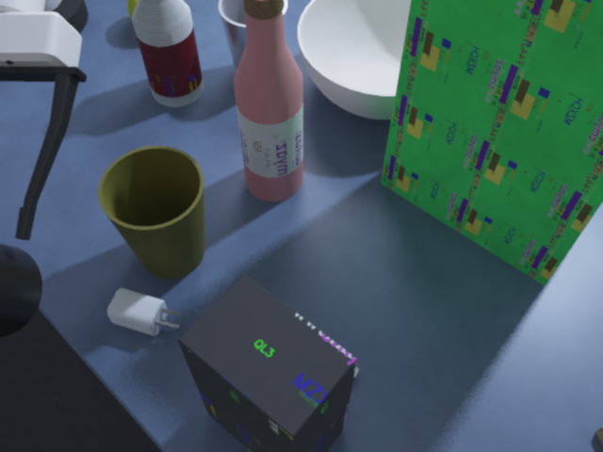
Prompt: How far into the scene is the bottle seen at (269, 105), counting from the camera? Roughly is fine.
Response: Somewhere near 53 centimeters.

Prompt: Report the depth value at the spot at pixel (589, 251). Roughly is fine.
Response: It's 61 centimeters away.

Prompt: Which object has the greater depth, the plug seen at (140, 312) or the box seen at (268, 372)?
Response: Farther: the plug

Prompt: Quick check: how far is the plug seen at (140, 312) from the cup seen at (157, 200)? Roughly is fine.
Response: 11 centimeters or so.

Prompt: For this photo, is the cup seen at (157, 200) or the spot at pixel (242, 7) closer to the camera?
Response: The cup seen at (157, 200), it seems.

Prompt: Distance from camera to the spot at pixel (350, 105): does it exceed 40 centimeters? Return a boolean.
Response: True

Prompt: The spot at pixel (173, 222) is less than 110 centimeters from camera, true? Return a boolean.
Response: True

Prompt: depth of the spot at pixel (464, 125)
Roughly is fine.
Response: The depth is 52 centimeters.

